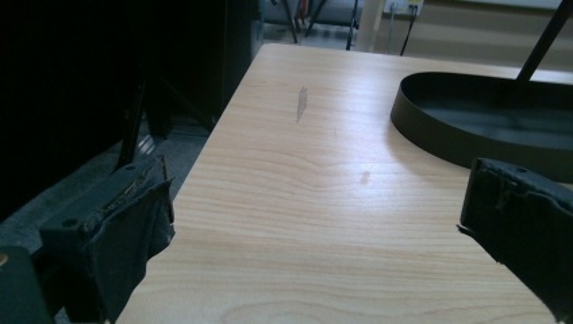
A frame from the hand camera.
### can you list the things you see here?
a light wooden table, a black rounded tray with a dark pole rising from it, two dark gripper fingers, and a wall outlet with a cord in the background.

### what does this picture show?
it's a gripper's view of a light wooden table with a black, rounded tray-like object on the right and a mostly bare surface in front of it.

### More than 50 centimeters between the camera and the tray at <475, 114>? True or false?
false

